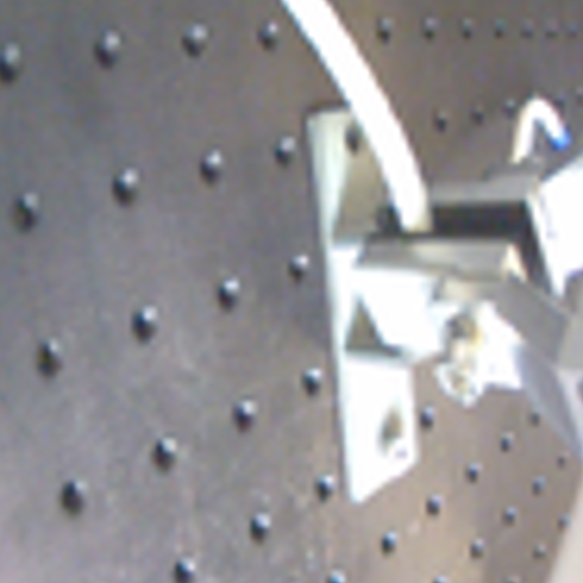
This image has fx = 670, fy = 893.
Input: Could you estimate how far the surface at (3, 423) is from the camera?
Output: 5.2 in
Input: In this picture, how far from the camera is the surface at (72, 235)?
Output: 5.6 in
Input: between the surface at (184, 260) and the surface at (40, 517) which is further from camera
Output: The surface at (184, 260)
